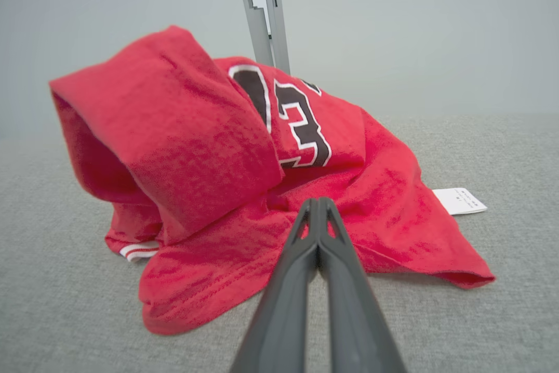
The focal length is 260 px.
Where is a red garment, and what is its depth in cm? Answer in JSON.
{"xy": [180, 156], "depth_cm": 11.1}
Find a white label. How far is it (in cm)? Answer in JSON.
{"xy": [457, 199], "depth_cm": 20.1}
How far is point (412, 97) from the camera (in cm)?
61.1
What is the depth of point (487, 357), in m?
0.126
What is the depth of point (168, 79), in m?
0.107
